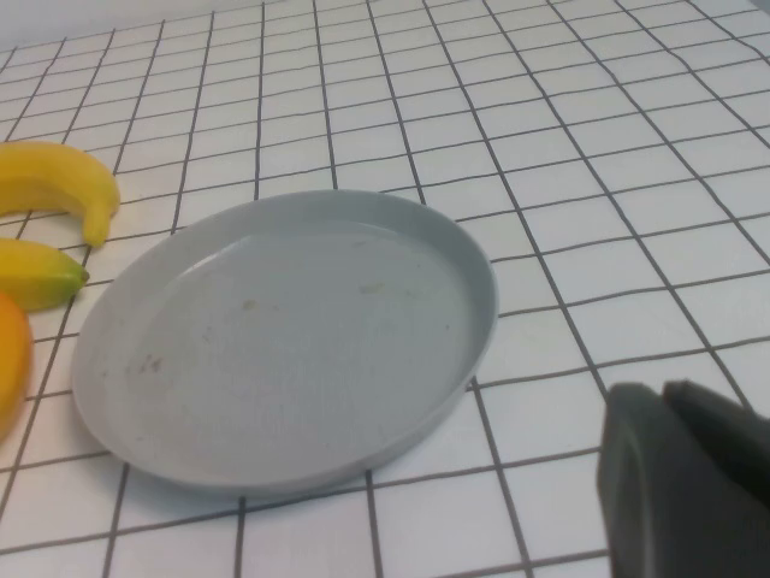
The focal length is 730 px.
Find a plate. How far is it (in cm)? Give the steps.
Location: (295, 337)
Edges: (79, 411), (493, 278)
Span in the image = √((493 − 79)² + (411 − 278)²) = 435 px
Real span ≈ 18.7 cm
Depth = focal length × real span / span in the image = 730 × 18.7 / 435 = 31.4 cm
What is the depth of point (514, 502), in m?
0.260
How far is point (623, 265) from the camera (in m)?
0.347
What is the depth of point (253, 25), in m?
0.663
